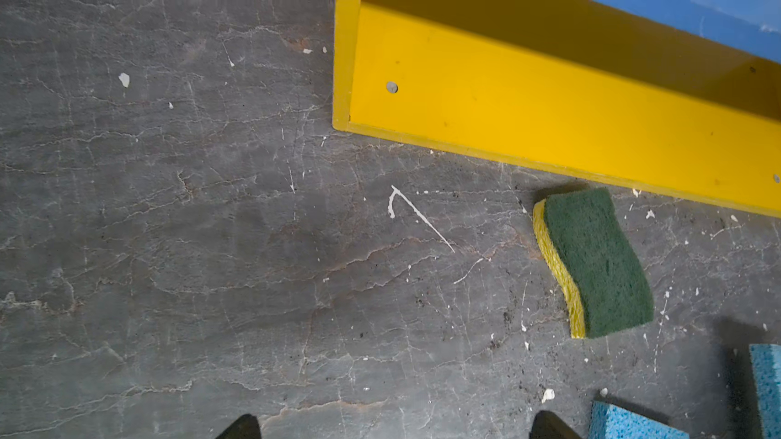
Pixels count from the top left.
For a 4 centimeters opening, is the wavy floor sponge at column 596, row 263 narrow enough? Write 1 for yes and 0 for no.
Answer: 0
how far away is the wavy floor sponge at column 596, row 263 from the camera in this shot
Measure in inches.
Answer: 9.7 inches
